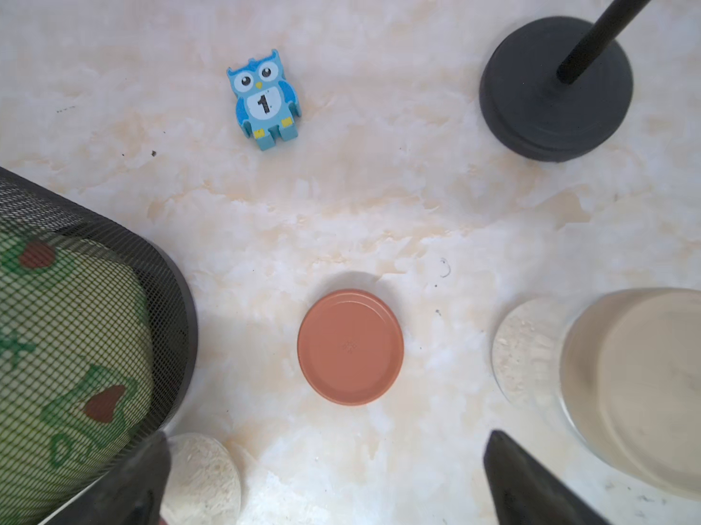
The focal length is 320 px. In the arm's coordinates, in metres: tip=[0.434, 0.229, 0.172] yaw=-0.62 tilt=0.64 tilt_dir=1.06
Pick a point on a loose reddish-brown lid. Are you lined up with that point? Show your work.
Loose reddish-brown lid: at (350, 345)
Going straight down, the gripper lands at: (344, 382)
Error right in the picture ≈ 0.005 m
Error up in the picture ≈ 0.024 m
Picture right, in the arm's axes = (cos(yaw), sin(yaw)) = (cos(-0.62), sin(-0.62)) = (0.814, -0.581)
Picture up, in the arm's axes = (-sin(yaw), cos(yaw)) = (0.581, 0.814)
Move = error right · picture right + error up · picture up = 0.005 · (0.814, -0.581) + 0.024 · (0.581, 0.814) = (0.018, 0.017) m
Target = tip + move = (0.434, 0.229) + (0.018, 0.017) = (0.452, 0.246) m
Distance to move = √(0.018² + 0.017²) = 0.025 m
Lined up (within 0.02 m)? 0.025 ≥ 0.02, so no
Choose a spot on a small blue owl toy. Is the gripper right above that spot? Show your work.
Small blue owl toy: at (268, 101)
Going straight down, the gripper lands at: (344, 382)
Error right in the picture ≈ -0.062 m
Error up in the picture ≈ 0.210 m
Picture right, in the arm's axes = (cos(yaw), sin(yaw)) = (cos(-0.62), sin(-0.62)) = (0.814, -0.581)
Picture up, in the arm's axes = (-sin(yaw), cos(yaw)) = (0.581, 0.814)
Move = error right · picture right + error up · picture up = -0.062 · (0.814, -0.581) + 0.210 · (0.581, 0.814) = (0.072, 0.207) m
Target = tip + move = (0.434, 0.229) + (0.072, 0.207) = (0.506, 0.436) m
Distance to move = √(0.072² + 0.207²) = 0.219 m
Lined up (within 0.02 m)? 0.219 ≥ 0.02, so no
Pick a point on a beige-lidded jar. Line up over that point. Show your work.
Beige-lidded jar: at (681, 391)
Going straight down, the gripper lands at: (344, 382)
Error right in the picture ≈ 0.143 m
Error up in the picture ≈ 0.012 m (measured in the arm's xy plane; from this camera angle, the point appears below the landing spot)
Picture right, in the arm's axes = (cos(yaw), sin(yaw)) = (cos(-0.62), sin(-0.62)) = (0.814, -0.581)
Picture up, in the arm's axes = (-sin(yaw), cos(yaw)) = (0.581, 0.814)
Move = error right · picture right + error up · picture up = 0.143 · (0.814, -0.581) + 0.012 · (0.581, 0.814) = (0.123, -0.073) m
Target = tip + move = (0.434, 0.229) + (0.123, -0.073) = (0.557, 0.156) m
Distance to move = √(0.123² + (-0.073)²) = 0.143 m
Already lined up (within 0.02 m)? 0.143 ≥ 0.02, so no
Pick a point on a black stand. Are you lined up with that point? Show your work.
Black stand: at (555, 89)
Going straight down, the gripper lands at: (344, 382)
Error right in the picture ≈ 0.169 m
Error up in the picture ≈ 0.213 m
Picture right, in the arm's axes = (cos(yaw), sin(yaw)) = (cos(-0.62), sin(-0.62)) = (0.814, -0.581)
Picture up, in the arm's axes = (-sin(yaw), cos(yaw)) = (0.581, 0.814)
Move = error right · picture right + error up · picture up = 0.169 · (0.814, -0.581) + 0.213 · (0.581, 0.814) = (0.261, 0.075) m
Target = tip + move = (0.434, 0.229) + (0.261, 0.075) = (0.695, 0.304) m
Distance to move = √(0.261² + 0.075²) = 0.272 m
Lined up (within 0.02 m)? 0.272 ≥ 0.02, so no
